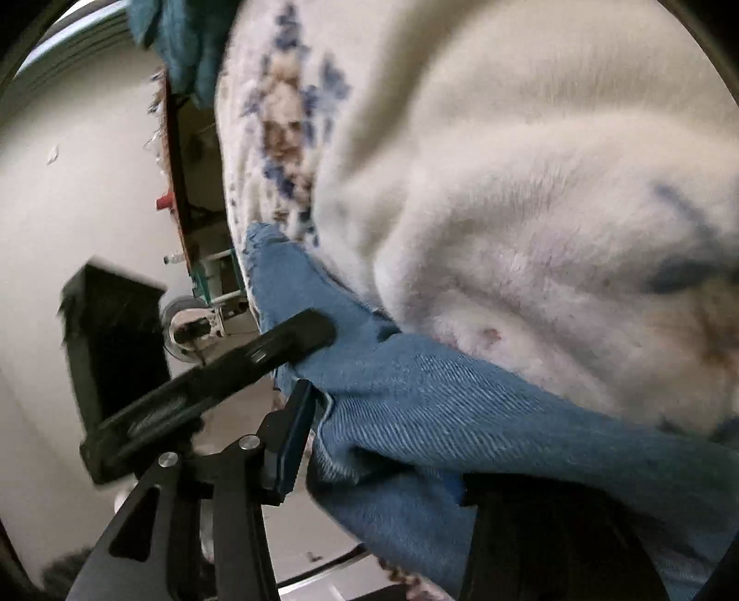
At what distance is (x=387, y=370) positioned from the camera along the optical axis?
0.306 ft

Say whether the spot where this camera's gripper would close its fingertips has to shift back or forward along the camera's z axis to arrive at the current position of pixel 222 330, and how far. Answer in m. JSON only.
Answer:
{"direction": "forward", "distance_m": 1.466}

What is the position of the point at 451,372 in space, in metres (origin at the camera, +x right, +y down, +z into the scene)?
(0.025, 0.017, 0.082)

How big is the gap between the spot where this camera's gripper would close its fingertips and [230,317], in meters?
1.70

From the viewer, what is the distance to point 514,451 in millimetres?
59

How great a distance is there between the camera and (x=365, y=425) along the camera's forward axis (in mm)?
85

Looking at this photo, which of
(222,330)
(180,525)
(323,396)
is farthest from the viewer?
(222,330)

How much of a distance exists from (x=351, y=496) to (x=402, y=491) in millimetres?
19

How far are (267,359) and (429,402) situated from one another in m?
0.08

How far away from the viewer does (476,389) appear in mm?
74

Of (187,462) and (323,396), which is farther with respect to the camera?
(323,396)

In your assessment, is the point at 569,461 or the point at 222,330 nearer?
the point at 569,461

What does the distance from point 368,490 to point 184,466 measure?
0.06 meters

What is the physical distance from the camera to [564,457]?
2.06 inches

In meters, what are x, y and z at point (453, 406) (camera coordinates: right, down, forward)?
(0.023, 0.025, 0.074)

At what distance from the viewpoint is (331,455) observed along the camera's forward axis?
0.09m

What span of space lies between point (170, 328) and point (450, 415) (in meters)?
1.87

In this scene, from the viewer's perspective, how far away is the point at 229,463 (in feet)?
0.22

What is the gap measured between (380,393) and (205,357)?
1.89m

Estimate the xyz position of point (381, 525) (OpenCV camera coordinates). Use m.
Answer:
(0.005, 0.074, 0.082)

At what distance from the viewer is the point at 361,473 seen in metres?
0.09

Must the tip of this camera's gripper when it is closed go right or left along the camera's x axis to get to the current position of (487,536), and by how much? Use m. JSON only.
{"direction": "right", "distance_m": 0.027}

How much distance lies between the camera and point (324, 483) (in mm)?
91

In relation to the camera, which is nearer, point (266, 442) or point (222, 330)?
point (266, 442)

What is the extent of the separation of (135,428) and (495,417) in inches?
5.05

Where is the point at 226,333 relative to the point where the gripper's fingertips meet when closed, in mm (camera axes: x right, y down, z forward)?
(-887, 75, 1503)

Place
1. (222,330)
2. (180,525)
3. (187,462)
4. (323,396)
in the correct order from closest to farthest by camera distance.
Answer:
(180,525) → (187,462) → (323,396) → (222,330)
